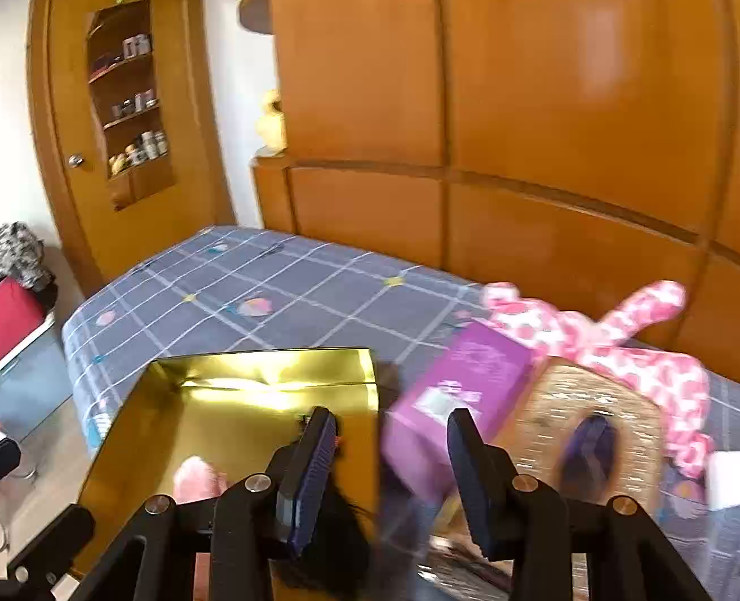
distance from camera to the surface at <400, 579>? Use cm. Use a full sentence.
In camera coordinates, the surface at <400, 579> has a depth of 19.0cm.

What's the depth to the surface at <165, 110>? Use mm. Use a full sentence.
The depth of the surface at <165, 110> is 1445mm.

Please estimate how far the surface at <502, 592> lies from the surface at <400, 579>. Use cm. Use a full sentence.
From the surface at <502, 592> to the surface at <400, 579> it is 10.4cm.

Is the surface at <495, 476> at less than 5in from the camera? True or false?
True

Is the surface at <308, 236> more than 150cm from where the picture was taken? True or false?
False

